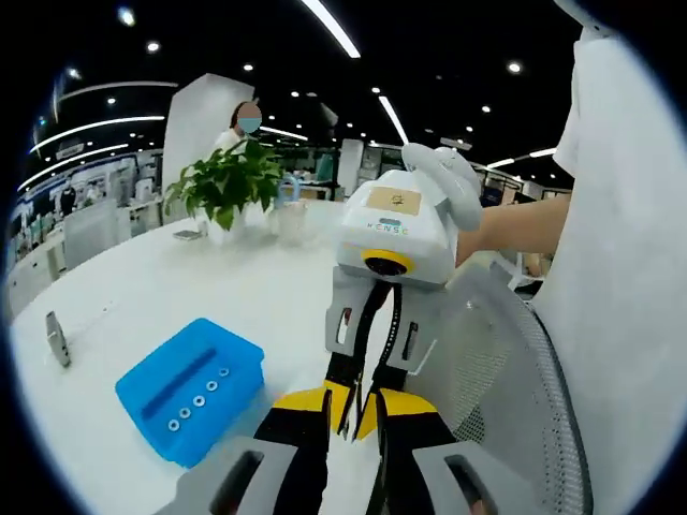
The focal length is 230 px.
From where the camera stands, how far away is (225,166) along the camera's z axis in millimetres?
490

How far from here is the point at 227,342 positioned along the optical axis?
0.806 ft

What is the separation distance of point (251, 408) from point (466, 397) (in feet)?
0.833

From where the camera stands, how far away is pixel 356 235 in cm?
9.9

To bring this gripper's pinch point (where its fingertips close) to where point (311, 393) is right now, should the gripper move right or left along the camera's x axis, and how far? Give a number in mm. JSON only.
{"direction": "left", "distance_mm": 24}

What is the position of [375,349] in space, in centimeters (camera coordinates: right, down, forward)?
(2.8, 10.7, 33.0)

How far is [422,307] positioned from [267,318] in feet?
0.963

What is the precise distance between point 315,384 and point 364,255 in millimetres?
216

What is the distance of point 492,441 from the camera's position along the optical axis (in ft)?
0.512

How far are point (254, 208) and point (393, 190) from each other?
4.177 ft

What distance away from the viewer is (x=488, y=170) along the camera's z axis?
4010 mm

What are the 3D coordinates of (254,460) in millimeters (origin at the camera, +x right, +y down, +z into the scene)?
(-31, 55, 47)

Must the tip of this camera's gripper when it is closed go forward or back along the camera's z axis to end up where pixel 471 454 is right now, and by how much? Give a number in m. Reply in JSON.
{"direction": "back", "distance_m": 0.069}

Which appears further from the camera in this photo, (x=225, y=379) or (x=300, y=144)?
(x=300, y=144)

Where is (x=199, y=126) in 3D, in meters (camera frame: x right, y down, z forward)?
(-1.737, -1.686, 1.620)

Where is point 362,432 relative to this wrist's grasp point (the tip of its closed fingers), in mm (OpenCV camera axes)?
(1, 55, 24)

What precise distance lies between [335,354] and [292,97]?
408.8 cm

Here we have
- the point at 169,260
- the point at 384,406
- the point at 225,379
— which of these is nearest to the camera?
the point at 384,406

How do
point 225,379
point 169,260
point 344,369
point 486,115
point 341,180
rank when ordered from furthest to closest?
point 341,180, point 486,115, point 169,260, point 225,379, point 344,369

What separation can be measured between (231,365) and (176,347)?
0.260ft

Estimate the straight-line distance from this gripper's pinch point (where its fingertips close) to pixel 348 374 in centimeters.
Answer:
3.5

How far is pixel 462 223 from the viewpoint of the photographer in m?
0.100

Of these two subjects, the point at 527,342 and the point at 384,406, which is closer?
the point at 384,406

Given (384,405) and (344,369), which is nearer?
(384,405)

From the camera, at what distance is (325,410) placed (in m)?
0.080

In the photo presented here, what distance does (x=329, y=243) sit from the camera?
74.7 centimetres

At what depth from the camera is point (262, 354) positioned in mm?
225
